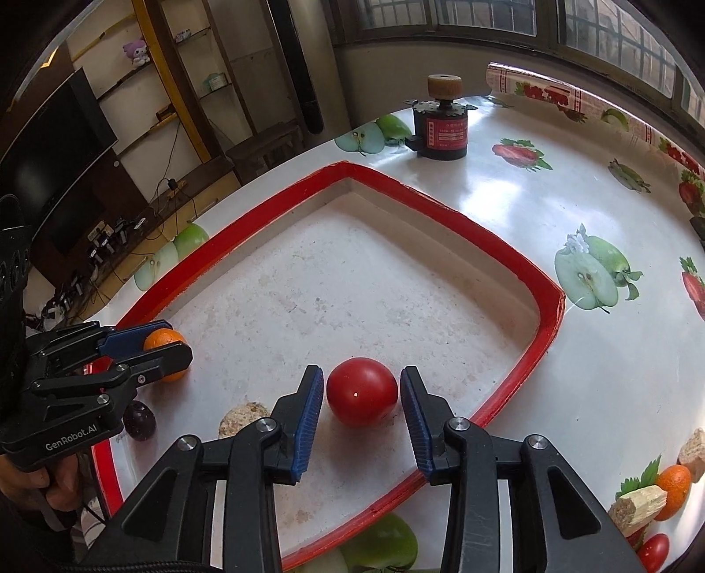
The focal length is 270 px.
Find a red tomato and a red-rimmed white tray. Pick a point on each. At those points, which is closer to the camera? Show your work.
Red tomato: at (361, 386), depth ~ 10.8 cm
Red-rimmed white tray: at (351, 263), depth ~ 18.3 cm
Depths: 10.8 < 18.3
Closer: red tomato
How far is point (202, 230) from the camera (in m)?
0.222
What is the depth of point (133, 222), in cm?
130.3
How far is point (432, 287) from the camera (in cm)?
16.2
